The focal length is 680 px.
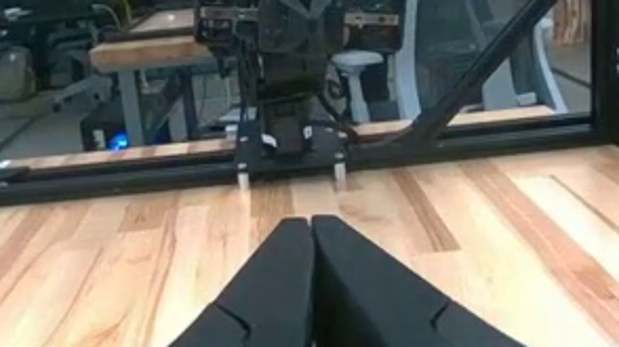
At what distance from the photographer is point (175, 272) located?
0.58m

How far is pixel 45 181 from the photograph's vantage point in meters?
0.79

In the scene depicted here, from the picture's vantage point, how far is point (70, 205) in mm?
758

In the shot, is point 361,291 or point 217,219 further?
point 217,219

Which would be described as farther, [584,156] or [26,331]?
[584,156]

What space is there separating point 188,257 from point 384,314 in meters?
0.55

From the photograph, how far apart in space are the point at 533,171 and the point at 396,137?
0.15 m

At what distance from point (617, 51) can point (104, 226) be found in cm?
57.1

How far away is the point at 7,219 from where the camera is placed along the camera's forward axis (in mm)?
729

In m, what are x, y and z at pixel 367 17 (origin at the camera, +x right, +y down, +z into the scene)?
(0.051, -0.141, 0.614)

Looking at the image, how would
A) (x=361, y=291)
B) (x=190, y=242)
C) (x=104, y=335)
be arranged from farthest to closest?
(x=190, y=242)
(x=104, y=335)
(x=361, y=291)

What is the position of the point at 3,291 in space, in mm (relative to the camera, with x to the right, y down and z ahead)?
(-263, 101, 572)

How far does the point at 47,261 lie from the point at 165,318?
17.1 centimetres

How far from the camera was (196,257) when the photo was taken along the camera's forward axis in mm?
608

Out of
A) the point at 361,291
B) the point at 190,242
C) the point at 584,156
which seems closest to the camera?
the point at 361,291

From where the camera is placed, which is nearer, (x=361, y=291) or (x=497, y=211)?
(x=361, y=291)

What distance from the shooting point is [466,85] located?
77.1 centimetres

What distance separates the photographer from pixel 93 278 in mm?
587

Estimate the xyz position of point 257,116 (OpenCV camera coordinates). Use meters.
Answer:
(-0.063, -0.068, 0.814)

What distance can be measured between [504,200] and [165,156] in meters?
0.40

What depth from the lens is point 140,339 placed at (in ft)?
1.62

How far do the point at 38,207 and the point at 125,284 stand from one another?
248 millimetres

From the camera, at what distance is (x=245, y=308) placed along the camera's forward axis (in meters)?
0.07
